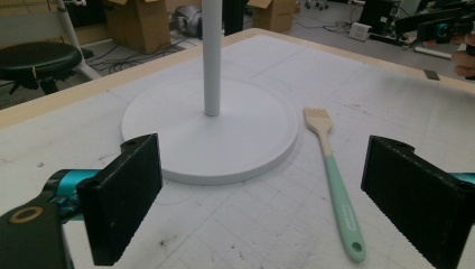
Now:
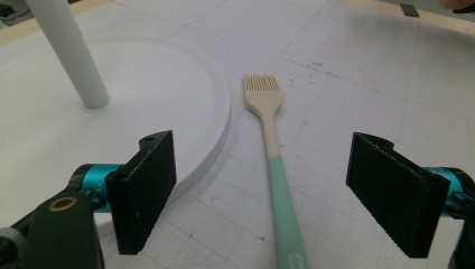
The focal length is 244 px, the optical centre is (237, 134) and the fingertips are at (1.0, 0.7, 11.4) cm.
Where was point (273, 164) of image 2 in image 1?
[328, 160]
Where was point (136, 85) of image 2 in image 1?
[234, 106]
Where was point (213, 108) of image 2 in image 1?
[286, 124]
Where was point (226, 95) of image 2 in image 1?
[295, 117]
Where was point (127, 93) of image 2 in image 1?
[228, 110]
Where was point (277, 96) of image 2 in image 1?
[328, 122]
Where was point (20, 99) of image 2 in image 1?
[167, 106]
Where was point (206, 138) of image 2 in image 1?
[284, 140]
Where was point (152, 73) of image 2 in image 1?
[243, 100]
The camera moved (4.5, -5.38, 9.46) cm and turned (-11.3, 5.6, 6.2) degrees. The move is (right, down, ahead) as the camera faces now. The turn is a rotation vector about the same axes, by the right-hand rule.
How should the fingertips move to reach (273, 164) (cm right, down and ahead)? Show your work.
In image 1: (328, 160)
Lens distortion: small
Without the rotation = (328, 160) rotated by (11.3, -5.6, -6.2) degrees = (301, 103)
Shift in y = 103 - 164 = -61 px
Pixels from centre = 103 - 134 = -31 px
Depth = (focal length · move down - pixels from centre · move ahead) / shift = (244 · (-5.38) - (-31) · 9.46) / (-61) = (-1312.72 - (-293.26)) / (-61) = -1019.46 / (-61) = 16.7 cm
Right of the camera = (x - centre x) · depth / focal length = (273 - 237) · 16.7 / 244 = 2.5 cm
Down from the camera = (y - centre y) · depth / focal length = (164 - 134) · 16.7 / 244 = 2.1 cm
Offset = (right, down, depth) - fingertips = (2.5, 2.1, 16.7) - (1.0, 0.7, 11.4) = (1.5, 1.4, 5.3) cm
Between the fingers? no
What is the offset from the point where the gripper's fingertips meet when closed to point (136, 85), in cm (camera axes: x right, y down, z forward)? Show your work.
In image 1: (234, 106)
Lens distortion: small
Without the rotation = (234, 106) rotated by (11.3, -5.6, -6.2) degrees = (203, 57)
Shift in x = 203 - 136 = 67 px
Pixels from centre = 203 - 237 = -34 px
Depth = (focal length · move right - pixels from centre · move ahead) / shift = (244 · 4.5 - (-34) · 9.46) / 67 = (1098 - (-321.64)) / 67 = 1419.64 / 67 = 21.2 cm
Right of the camera = (x - centre x) · depth / focal length = (136 - 237) · 21.2 / 244 = -8.8 cm
Down from the camera = (y - centre y) · depth / focal length = (85 - 134) · 21.2 / 244 = -4.3 cm
Offset = (right, down, depth) - fingertips = (-8.8, -4.3, 21.2) - (1.0, 0.7, 11.4) = (-9.8, -5.0, 9.8) cm
Between the fingers? no
